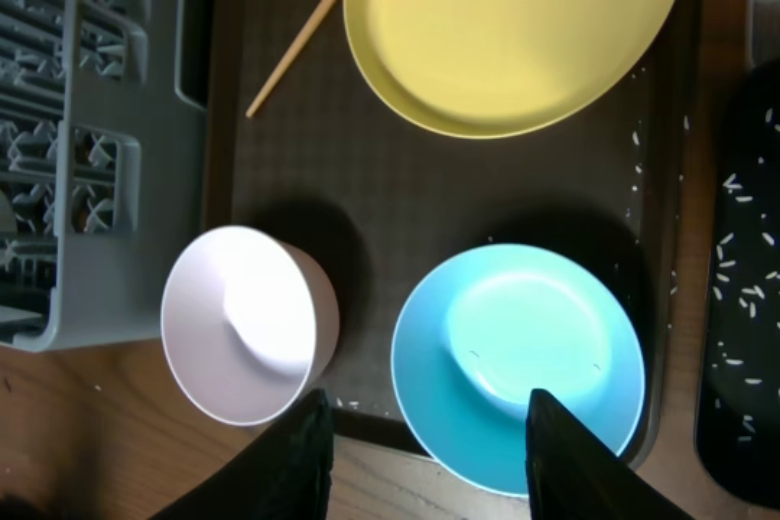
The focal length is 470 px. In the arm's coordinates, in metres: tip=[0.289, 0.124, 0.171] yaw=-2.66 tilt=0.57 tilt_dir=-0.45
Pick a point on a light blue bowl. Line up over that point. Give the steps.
Light blue bowl: at (512, 327)
Going straight down, the gripper lands at: (538, 328)
Error right in the picture ≈ -0.015 m
Error up in the picture ≈ 0.000 m
Picture right, in the arm's axes = (cos(yaw), sin(yaw)) = (cos(-2.66), sin(-2.66)) = (-0.886, -0.463)
Picture up, in the arm's axes = (-sin(yaw), cos(yaw)) = (0.463, -0.886)
Move = error right × picture right + error up × picture up = -0.015 × (-0.886, -0.463) + 0.000 × (0.463, -0.886) = (0.013, 0.007) m
New position = tip + move = (0.289, 0.124) + (0.013, 0.007) = (0.302, 0.131) m
Distance to move = √(0.013² + 0.007²) = 0.015 m
Already lined up (within 0.02 m)? 0.015 < 0.02, so yes
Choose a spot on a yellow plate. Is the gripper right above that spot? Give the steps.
Yellow plate: at (487, 67)
Going straight down, the gripper lands at: (538, 328)
Error right in the picture ≈ -0.029 m
Error up in the picture ≈ 0.148 m
Picture right, in the arm's axes = (cos(yaw), sin(yaw)) = (cos(-2.66), sin(-2.66)) = (-0.886, -0.463)
Picture up, in the arm's axes = (-sin(yaw), cos(yaw)) = (0.463, -0.886)
Move = error right × picture right + error up × picture up = -0.029 × (-0.886, -0.463) + 0.148 × (0.463, -0.886) = (0.094, -0.118) m
New position = tip + move = (0.289, 0.124) + (0.094, -0.118) = (0.383, 0.006) m
Distance to move = √(0.094² + (-0.118)²) = 0.151 m
Lined up (within 0.02 m)? 0.151 ≥ 0.02, so no
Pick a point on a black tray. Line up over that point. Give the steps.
Black tray: at (384, 194)
Going straight down, the gripper lands at: (538, 328)
Error right in the picture ≈ -0.095 m
Error up in the picture ≈ 0.078 m
Picture right, in the arm's axes = (cos(yaw), sin(yaw)) = (cos(-2.66), sin(-2.66)) = (-0.886, -0.463)
Picture up, in the arm's axes = (-sin(yaw), cos(yaw)) = (0.463, -0.886)
Move = error right × picture right + error up × picture up = -0.095 × (-0.886, -0.463) + 0.078 × (0.463, -0.886) = (0.120, -0.025) m
New position = tip + move = (0.289, 0.124) + (0.120, -0.025) = (0.409, 0.099) m
Distance to move = √(0.120² + (-0.025)²) = 0.123 m
Already lined up (within 0.02 m)? 0.123 ≥ 0.02, so no
